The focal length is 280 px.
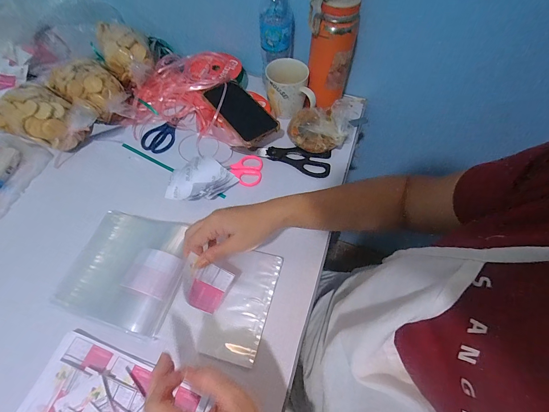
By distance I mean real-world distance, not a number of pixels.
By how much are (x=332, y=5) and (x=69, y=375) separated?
2.063 feet

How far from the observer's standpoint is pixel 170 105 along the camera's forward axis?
602 mm

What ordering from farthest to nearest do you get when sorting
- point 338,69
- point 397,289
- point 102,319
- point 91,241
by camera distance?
point 338,69
point 91,241
point 102,319
point 397,289

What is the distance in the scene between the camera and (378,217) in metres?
0.361

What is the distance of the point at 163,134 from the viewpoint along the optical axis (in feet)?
1.848

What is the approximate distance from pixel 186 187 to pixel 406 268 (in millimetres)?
374

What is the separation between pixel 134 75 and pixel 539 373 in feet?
2.360

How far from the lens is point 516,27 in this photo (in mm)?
377

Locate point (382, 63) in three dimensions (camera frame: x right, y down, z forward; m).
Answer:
(0.214, -0.282, 0.549)

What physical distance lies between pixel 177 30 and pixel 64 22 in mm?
251

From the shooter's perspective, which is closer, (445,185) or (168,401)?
(168,401)

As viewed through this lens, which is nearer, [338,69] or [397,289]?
[397,289]

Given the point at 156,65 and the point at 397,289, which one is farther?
the point at 156,65

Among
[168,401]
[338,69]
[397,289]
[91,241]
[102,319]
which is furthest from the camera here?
[338,69]

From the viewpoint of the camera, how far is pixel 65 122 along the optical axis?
0.497 meters

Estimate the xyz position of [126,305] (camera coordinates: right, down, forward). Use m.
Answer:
(-0.198, 0.132, 0.371)

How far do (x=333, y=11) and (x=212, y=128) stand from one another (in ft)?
0.927

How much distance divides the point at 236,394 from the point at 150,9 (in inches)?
30.33

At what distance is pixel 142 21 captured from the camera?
66.3 cm

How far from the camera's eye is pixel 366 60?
54.9 centimetres

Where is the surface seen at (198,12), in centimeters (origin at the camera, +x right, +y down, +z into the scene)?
(-16.7, -42.6, 61.3)

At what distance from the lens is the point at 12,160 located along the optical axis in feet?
1.660

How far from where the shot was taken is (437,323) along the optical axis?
0.779ft
